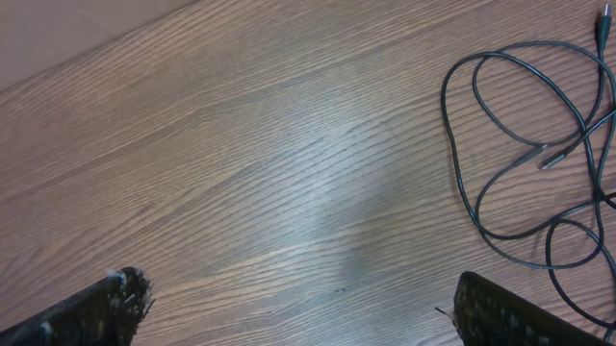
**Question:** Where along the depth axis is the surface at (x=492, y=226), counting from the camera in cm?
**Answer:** About 38.1 centimeters

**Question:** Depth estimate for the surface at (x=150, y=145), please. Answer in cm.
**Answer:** About 44.9 centimeters

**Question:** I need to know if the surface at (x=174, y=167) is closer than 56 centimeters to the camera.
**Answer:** Yes

